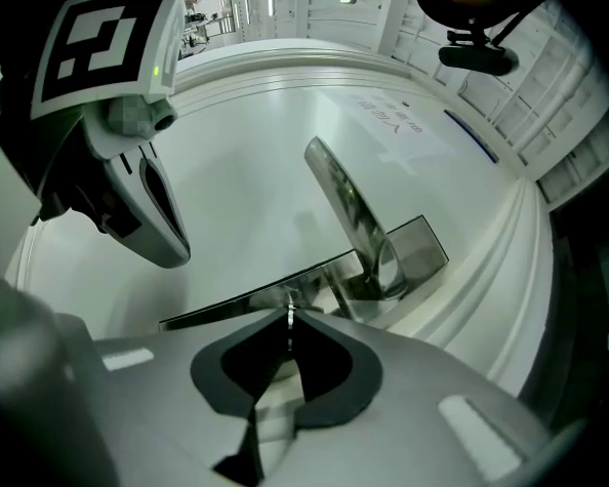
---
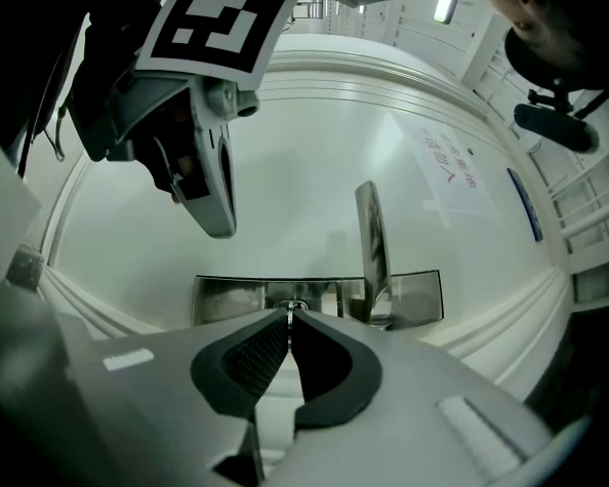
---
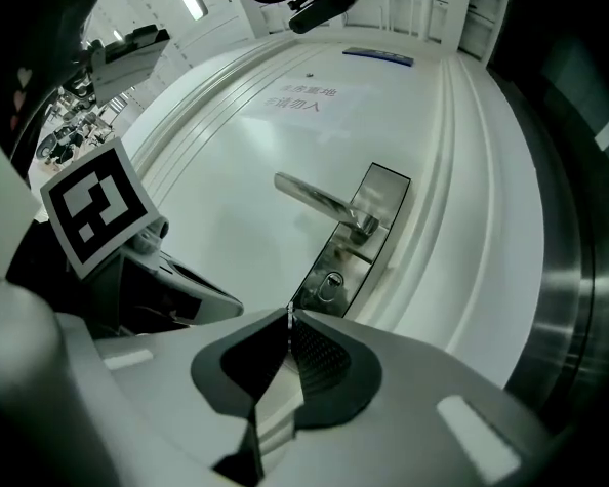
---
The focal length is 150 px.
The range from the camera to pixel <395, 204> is 210 millimeters.
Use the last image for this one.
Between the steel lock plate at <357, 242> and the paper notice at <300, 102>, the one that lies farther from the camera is the paper notice.
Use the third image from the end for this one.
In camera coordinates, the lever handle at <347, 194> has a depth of 100 millimeters.
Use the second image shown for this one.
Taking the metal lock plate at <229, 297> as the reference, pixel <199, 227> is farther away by 27 millimeters.
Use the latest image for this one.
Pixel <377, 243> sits 197 millimeters from the camera.
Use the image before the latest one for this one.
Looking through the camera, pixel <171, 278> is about 173 millimeters away.
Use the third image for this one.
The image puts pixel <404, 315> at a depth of 151 millimeters.
